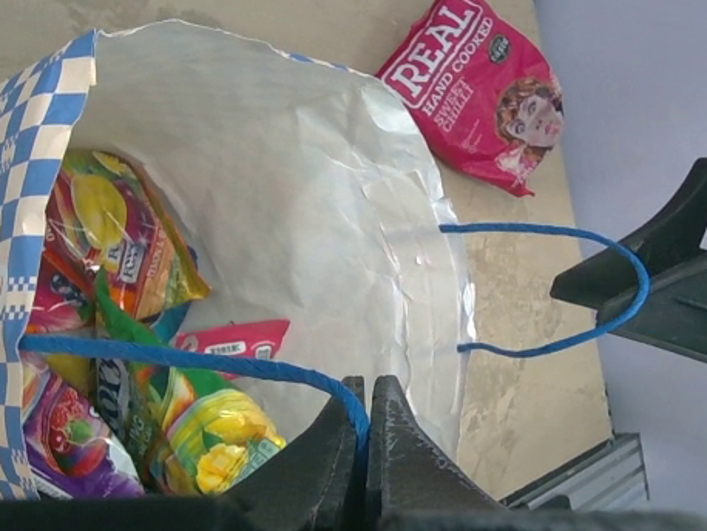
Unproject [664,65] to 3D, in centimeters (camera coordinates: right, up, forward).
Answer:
(41.2, 26.6, 76.8)

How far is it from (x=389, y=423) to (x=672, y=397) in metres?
0.835

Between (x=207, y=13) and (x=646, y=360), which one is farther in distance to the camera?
(x=646, y=360)

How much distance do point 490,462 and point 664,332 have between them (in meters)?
0.455

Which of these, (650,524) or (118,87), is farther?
(118,87)

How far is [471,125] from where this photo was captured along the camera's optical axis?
25.93 inches

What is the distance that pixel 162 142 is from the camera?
1.298 feet

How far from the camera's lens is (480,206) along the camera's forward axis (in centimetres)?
72.4

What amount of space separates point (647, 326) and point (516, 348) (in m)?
0.478

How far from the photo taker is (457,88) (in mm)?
641

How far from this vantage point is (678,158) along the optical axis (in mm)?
761

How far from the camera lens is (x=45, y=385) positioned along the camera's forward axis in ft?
1.038

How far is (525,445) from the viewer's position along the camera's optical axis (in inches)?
27.94

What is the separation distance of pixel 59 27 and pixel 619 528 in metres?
0.533

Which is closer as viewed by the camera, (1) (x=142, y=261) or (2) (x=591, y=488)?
(1) (x=142, y=261)

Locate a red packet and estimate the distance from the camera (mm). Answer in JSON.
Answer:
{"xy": [476, 77], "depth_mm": 647}

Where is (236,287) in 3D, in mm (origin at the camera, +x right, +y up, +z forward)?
(-84, -17, 447)

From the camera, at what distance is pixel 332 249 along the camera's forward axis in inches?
15.53
